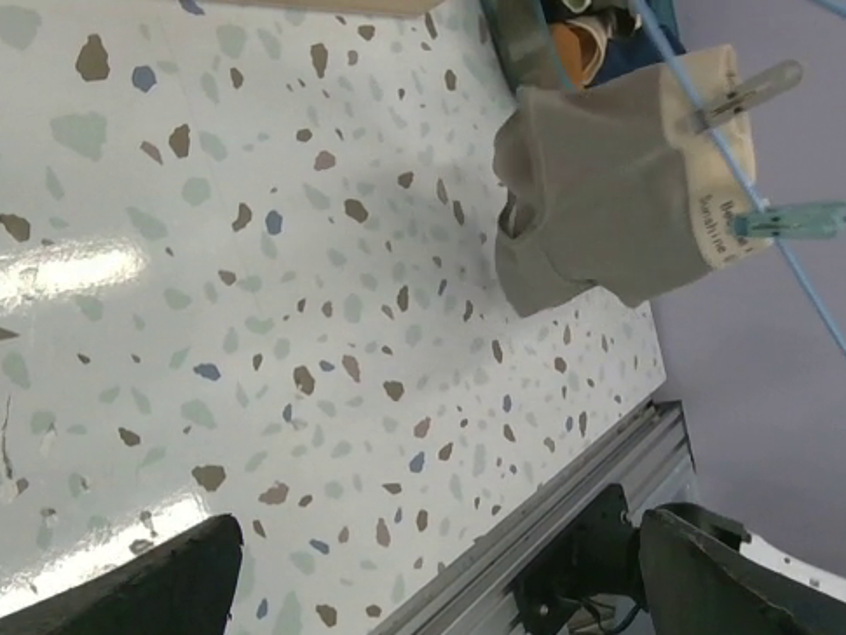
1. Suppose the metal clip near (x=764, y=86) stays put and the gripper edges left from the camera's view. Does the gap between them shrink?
no
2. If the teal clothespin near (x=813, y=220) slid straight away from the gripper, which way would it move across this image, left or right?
right
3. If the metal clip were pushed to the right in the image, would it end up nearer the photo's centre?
no
